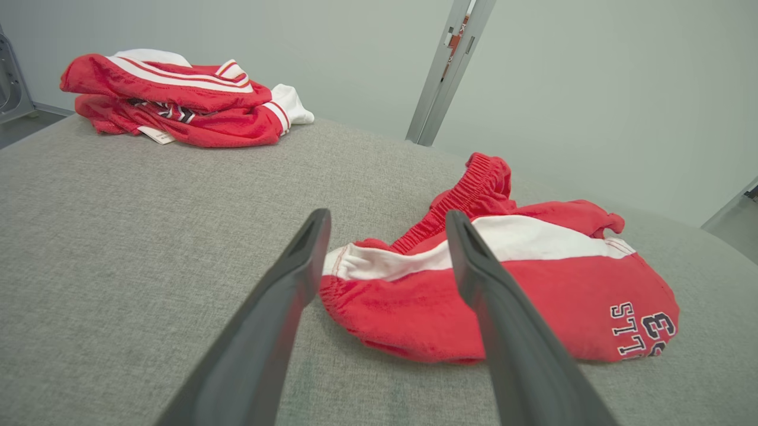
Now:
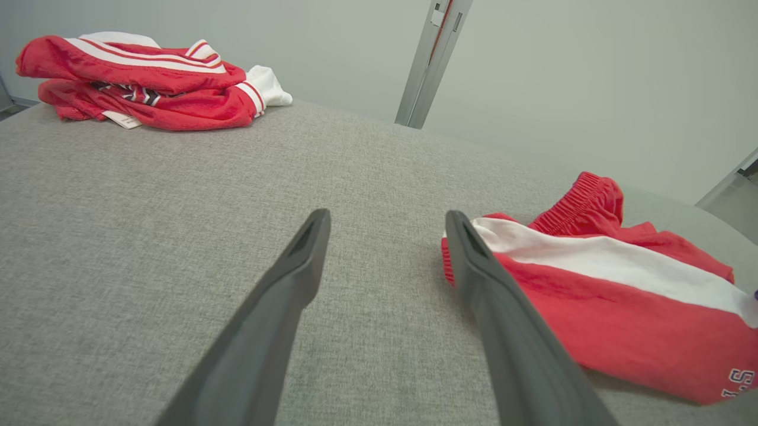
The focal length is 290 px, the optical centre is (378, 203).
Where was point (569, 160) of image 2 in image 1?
[576, 180]
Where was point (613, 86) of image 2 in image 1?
[620, 109]
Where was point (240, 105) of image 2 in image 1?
[268, 124]
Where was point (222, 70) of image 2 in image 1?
[250, 89]
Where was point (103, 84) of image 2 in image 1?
[139, 100]
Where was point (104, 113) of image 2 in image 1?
[139, 129]
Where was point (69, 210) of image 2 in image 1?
[112, 223]
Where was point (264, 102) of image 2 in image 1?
[289, 121]
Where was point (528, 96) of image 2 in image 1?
[537, 117]
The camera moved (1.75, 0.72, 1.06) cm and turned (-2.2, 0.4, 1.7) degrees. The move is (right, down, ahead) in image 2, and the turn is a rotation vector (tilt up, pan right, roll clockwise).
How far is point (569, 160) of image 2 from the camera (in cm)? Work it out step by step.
Match in image 1: (576, 180)
Lens distortion: small
Without the rotation = (576, 180) rotated by (2.2, -0.4, -1.7) degrees = (573, 163)
Shift in x = 573 − 569 = 4 px, too small to triangulate
Depth by eye ≈ 77.8 cm
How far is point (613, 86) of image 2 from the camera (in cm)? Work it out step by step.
Match in image 1: (620, 109)
Lens distortion: small
Without the rotation = (620, 109) rotated by (2.2, -0.4, -1.7) degrees = (617, 90)
Shift in x = 617 − 613 = 4 px, too small to triangulate
Depth by eye ≈ 65.5 cm
